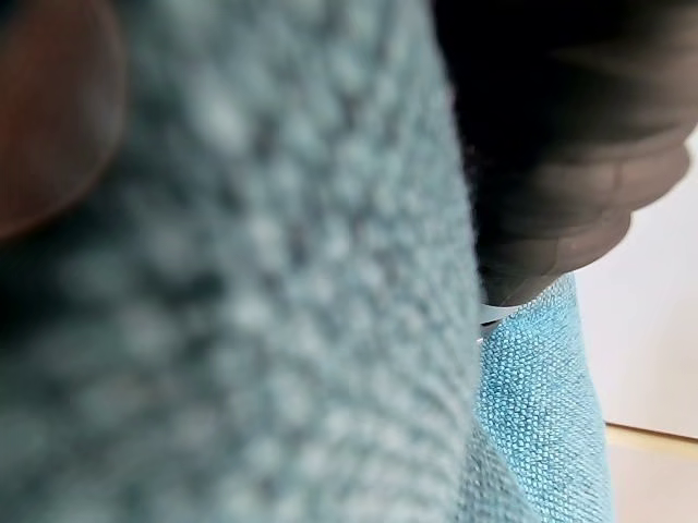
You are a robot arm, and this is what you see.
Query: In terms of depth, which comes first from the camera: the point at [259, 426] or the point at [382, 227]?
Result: The point at [259, 426]
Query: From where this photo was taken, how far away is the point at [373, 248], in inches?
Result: 2.6 inches
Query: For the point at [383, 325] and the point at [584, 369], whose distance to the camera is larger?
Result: The point at [584, 369]
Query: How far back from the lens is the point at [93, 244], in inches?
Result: 1.8 inches
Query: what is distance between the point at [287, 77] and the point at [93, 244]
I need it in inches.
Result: 1.4 inches
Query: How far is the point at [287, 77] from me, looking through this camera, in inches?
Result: 2.0 inches
